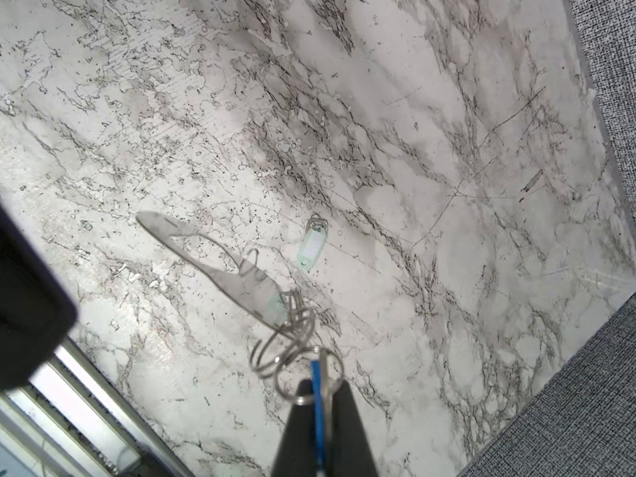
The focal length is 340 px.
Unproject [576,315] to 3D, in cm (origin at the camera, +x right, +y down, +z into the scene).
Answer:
(41.9, 11.4, 54.0)

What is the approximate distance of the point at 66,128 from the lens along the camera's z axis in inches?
11.73

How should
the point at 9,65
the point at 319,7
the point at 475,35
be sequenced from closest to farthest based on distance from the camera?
the point at 9,65 < the point at 319,7 < the point at 475,35

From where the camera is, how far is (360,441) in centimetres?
7.4

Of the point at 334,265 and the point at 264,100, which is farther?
the point at 334,265

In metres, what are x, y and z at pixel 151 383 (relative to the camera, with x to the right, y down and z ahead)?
(-0.170, 0.138, 0.363)

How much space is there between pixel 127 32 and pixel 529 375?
667 mm

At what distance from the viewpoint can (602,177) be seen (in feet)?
1.661

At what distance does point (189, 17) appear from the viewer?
0.307 meters

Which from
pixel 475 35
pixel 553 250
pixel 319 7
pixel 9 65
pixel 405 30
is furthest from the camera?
pixel 553 250

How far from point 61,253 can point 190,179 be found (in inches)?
5.07

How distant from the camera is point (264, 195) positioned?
36.0cm

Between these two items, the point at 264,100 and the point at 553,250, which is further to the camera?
the point at 553,250

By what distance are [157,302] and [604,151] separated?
65.2cm

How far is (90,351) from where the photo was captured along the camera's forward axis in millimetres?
340

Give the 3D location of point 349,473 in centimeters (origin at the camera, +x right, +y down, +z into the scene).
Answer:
(0.6, 4.1, 6.6)

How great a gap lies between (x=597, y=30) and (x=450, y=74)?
25.9cm

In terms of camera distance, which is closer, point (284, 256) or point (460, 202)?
point (284, 256)

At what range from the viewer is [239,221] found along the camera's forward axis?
1.173 ft

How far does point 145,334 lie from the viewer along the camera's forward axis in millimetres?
352

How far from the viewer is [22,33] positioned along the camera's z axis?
0.904 ft

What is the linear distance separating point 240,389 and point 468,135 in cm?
40.1

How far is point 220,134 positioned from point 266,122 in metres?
0.048
